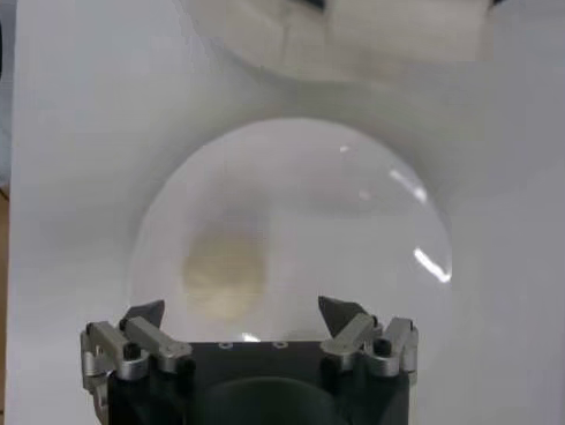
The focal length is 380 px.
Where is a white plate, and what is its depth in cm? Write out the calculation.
Position in the image: (294, 217)
Edges: (145, 217), (449, 253)
Size in the image = sqrt((449 - 145)**2 + (253 - 217)**2) = 306 px
Actual size ~ 30.2 cm
Distance from the camera = focal length * actual size / size in the image = 380 * 30.2 / 306 = 37.5 cm
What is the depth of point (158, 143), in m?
0.365
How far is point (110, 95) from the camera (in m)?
0.359
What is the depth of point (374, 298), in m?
0.385
